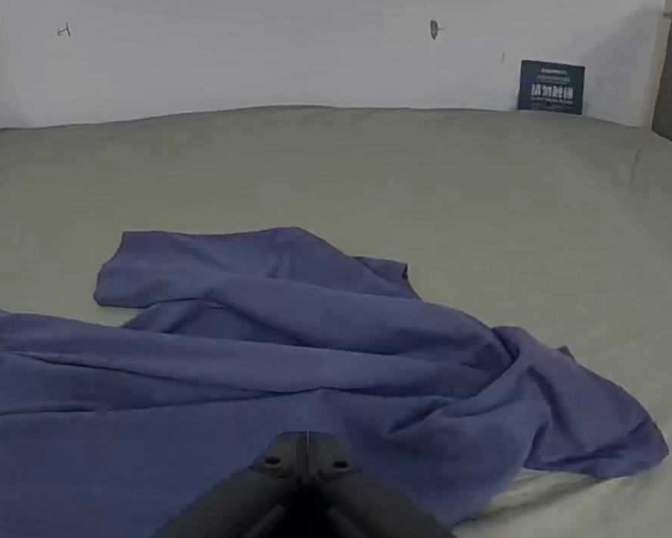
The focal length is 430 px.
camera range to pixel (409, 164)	67.6 centimetres
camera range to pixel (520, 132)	79.0 centimetres
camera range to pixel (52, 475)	25.9 centimetres
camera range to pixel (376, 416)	28.8 centimetres
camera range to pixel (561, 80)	91.9 centimetres
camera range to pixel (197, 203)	59.1 centimetres
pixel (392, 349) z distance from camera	33.4 centimetres
